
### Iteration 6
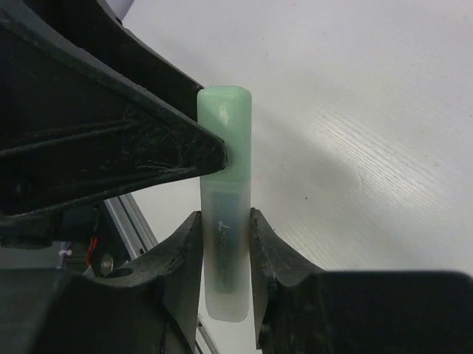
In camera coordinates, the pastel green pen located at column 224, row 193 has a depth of 129 mm.
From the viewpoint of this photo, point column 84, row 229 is 424 mm away.
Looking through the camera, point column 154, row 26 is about 494 mm away.
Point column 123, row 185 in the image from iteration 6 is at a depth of 110 mm.
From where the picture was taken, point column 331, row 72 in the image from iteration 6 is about 293 mm away.

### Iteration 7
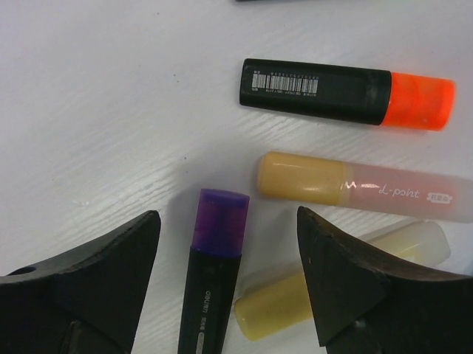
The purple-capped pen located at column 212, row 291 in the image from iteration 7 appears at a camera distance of 153 mm.

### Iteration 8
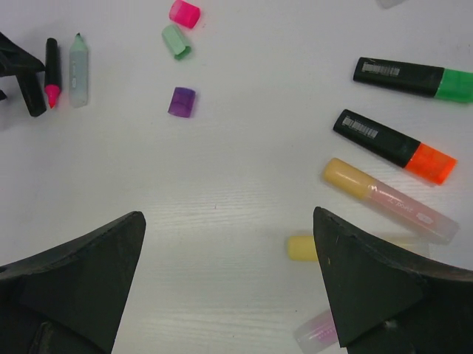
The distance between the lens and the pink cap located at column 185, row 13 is 340 mm.
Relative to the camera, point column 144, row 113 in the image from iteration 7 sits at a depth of 159 mm.

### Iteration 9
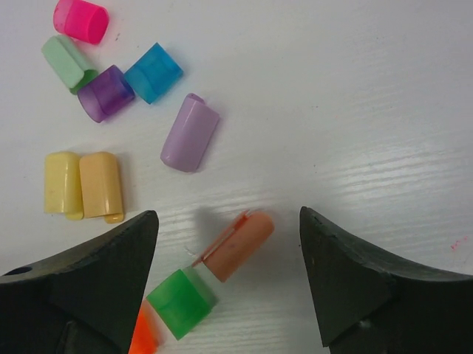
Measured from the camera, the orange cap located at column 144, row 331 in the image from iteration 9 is 172 mm away.
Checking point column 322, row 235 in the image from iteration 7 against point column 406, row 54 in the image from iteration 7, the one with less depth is point column 322, row 235 in the image from iteration 7.
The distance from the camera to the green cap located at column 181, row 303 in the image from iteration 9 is 162 mm.
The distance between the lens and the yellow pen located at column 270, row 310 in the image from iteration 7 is 152 mm.
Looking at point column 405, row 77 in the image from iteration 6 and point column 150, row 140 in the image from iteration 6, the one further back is point column 405, row 77 in the image from iteration 6.
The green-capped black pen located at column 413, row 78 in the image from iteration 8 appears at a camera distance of 260 mm.
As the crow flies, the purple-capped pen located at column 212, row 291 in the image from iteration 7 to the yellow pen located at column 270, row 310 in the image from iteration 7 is 32 mm.
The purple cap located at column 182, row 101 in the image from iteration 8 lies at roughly 324 mm from the camera.
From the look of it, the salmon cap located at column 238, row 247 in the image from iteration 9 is 157 mm from the camera.
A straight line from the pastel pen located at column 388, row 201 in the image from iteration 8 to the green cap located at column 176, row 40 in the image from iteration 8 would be 283 mm long.
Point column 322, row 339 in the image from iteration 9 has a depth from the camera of 111 mm.
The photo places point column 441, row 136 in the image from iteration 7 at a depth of 158 mm.
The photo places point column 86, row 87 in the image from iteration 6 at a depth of 93 mm.
